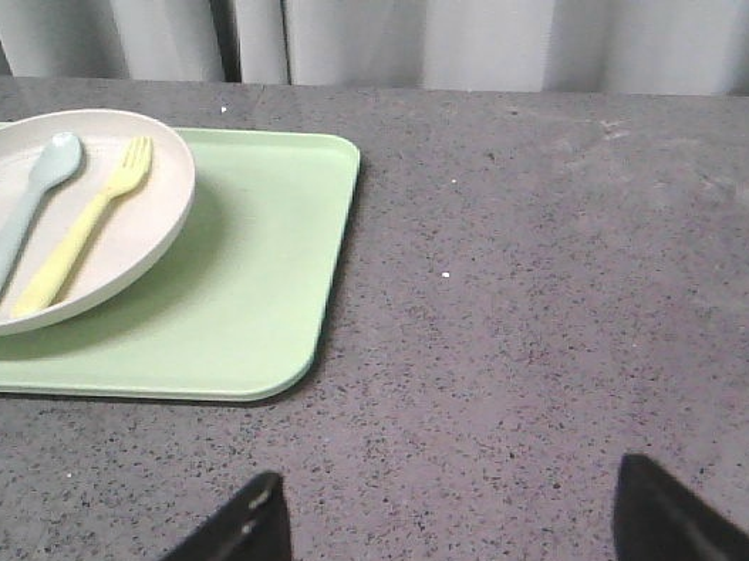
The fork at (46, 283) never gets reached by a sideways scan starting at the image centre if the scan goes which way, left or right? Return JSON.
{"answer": "right"}
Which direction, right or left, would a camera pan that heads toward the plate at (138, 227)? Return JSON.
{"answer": "left"}
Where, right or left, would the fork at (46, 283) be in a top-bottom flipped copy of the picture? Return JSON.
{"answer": "left"}
